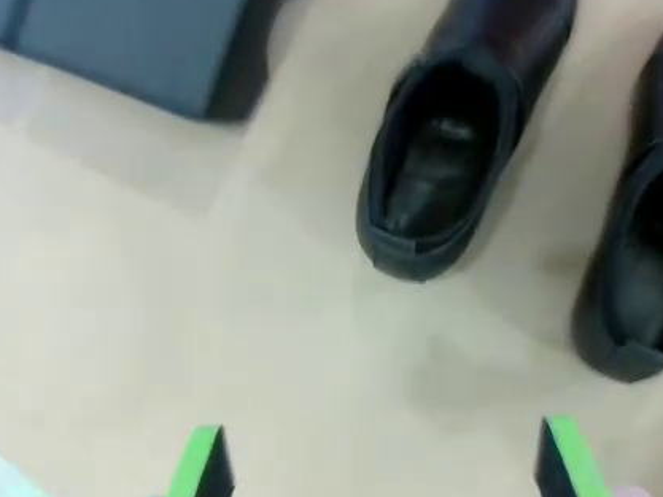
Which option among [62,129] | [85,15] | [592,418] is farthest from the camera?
[62,129]

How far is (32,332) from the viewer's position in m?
0.460

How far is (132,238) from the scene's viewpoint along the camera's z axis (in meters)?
0.439

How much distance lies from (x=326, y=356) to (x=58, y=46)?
1.032 ft

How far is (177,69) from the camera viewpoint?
1.195 feet

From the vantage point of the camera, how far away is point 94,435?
43.6 centimetres

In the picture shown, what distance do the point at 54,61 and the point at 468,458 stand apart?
0.424 m

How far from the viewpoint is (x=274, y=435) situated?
39.7 centimetres

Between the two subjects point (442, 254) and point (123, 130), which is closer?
point (442, 254)

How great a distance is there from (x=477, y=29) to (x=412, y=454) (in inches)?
10.86

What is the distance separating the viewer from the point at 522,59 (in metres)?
0.311

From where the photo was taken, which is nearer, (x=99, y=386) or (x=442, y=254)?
(x=442, y=254)

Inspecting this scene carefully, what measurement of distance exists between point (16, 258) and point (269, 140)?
260mm

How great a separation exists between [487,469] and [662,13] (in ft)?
1.148

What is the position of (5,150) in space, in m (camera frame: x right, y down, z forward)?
(-0.311, -0.095, 0.486)

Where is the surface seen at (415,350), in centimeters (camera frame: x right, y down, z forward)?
(5.5, 6.7, 37.6)

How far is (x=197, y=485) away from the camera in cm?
11.8

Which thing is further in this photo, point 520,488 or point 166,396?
point 166,396

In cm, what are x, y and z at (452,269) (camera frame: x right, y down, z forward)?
(7.9, 1.3, 37.5)

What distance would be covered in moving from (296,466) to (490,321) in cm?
17.0

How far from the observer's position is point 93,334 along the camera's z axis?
0.442 m

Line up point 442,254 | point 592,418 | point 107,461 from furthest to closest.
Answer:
point 107,461
point 592,418
point 442,254

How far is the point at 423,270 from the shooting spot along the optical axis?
0.323 m
